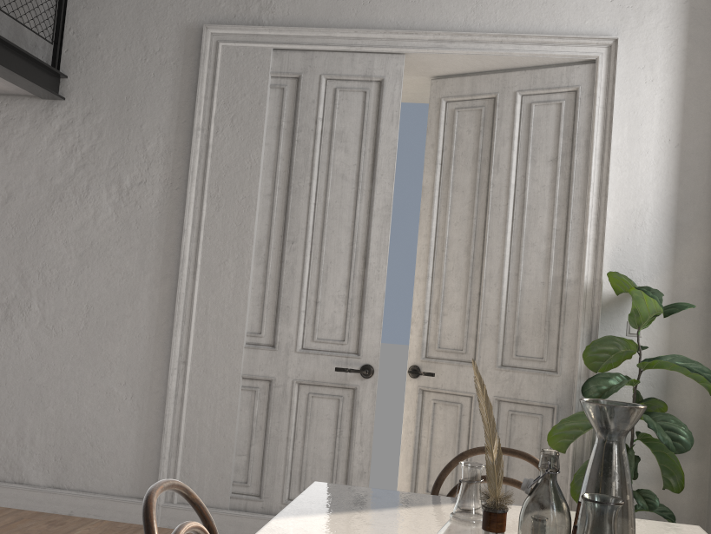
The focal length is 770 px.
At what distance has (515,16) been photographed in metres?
4.33

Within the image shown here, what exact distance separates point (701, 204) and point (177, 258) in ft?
9.67

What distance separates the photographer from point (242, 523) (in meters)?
4.33

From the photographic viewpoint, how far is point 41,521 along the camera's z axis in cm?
435

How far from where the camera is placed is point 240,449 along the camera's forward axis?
4.43m

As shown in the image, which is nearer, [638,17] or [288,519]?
[288,519]

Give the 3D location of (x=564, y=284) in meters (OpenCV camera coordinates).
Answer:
(1.15, 0.10, 4.21)

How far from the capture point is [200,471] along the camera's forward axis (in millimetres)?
4423

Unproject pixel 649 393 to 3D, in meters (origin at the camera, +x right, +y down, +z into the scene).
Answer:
(1.57, 0.68, 4.05)

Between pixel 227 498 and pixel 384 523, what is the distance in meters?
2.71

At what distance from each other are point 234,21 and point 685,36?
256 centimetres

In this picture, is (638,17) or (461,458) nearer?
(461,458)

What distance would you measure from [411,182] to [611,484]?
44185 millimetres

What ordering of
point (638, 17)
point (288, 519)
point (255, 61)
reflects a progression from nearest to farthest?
point (288, 519)
point (638, 17)
point (255, 61)

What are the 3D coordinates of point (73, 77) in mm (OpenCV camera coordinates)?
(-1716, -1151, 4759)

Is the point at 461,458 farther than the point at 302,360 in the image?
No

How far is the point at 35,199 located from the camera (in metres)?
4.73

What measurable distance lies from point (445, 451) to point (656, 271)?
62.1 inches

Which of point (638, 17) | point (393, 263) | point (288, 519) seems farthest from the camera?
point (393, 263)

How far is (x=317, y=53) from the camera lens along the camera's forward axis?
4529mm

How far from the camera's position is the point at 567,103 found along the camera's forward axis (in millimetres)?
4333

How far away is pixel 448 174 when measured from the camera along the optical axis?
4694 mm

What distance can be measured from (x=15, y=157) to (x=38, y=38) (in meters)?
0.75
